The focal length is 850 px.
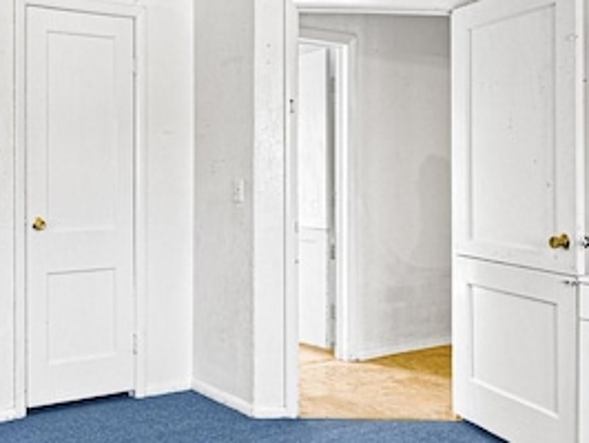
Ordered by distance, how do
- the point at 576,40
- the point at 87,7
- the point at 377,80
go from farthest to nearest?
the point at 377,80 > the point at 87,7 > the point at 576,40

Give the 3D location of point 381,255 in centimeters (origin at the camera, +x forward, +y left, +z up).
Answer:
(596, -57, -22)

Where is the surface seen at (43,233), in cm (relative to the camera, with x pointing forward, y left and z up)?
(432, 131, -7)

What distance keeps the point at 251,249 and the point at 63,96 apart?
4.18 feet

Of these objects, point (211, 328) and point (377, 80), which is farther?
point (377, 80)

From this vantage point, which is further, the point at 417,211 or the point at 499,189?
the point at 417,211

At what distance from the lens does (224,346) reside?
4.64 metres

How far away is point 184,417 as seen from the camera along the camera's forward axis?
4.36 metres

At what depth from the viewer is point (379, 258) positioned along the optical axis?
234 inches

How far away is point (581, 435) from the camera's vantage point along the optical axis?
3697 mm

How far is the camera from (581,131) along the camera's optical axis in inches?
144

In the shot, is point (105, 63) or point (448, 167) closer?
point (105, 63)

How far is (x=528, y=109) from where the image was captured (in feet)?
12.8

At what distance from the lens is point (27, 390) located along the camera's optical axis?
14.0 ft

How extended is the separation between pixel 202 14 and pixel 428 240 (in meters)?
2.42

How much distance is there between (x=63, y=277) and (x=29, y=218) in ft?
1.25

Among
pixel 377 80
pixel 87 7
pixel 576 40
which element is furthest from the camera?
pixel 377 80

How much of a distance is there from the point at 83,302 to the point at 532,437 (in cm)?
226

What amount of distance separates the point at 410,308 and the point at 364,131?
1276 mm

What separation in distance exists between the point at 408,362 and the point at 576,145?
249cm

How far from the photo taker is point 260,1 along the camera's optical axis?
4.31 meters

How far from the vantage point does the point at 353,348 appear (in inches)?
228

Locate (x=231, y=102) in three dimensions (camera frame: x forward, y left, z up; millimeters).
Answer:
(4537, 342, 637)
